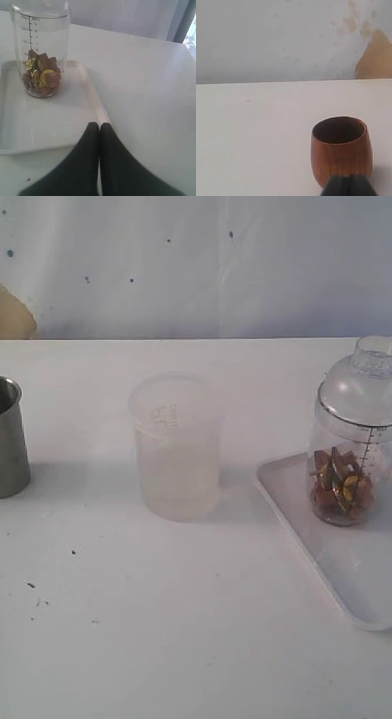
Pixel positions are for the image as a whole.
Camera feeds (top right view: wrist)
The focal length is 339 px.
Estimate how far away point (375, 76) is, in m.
0.79
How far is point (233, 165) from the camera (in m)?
0.49
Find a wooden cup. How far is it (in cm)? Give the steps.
Pixel: (339, 150)
Edges: (310, 156), (370, 143)
Size in pixels = √((370 − 310)² + (156 − 143)²) = 61 px
Real size ≈ 7.3 cm
Depth = focal length × real size / size in pixels = 339 × 7.3 / 61 = 40.6 cm
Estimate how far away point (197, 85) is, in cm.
80.4
